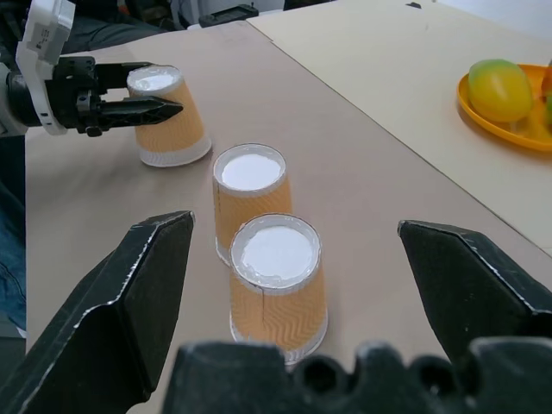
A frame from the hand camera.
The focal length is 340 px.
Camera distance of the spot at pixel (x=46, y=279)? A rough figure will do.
11 in

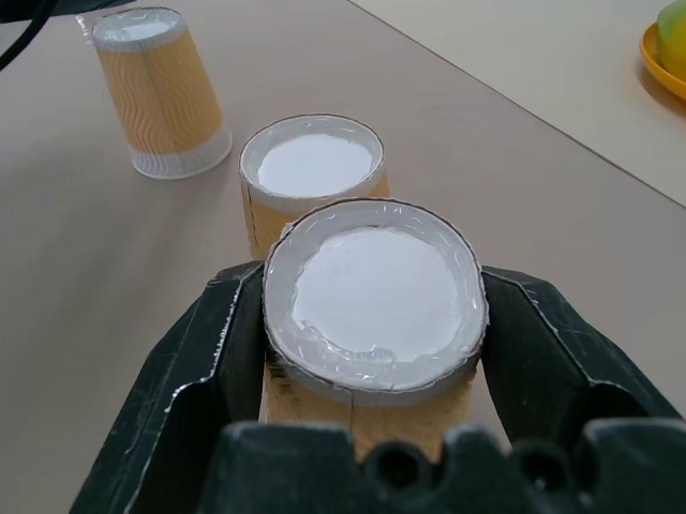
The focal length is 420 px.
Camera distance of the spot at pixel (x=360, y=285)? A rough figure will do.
4 in

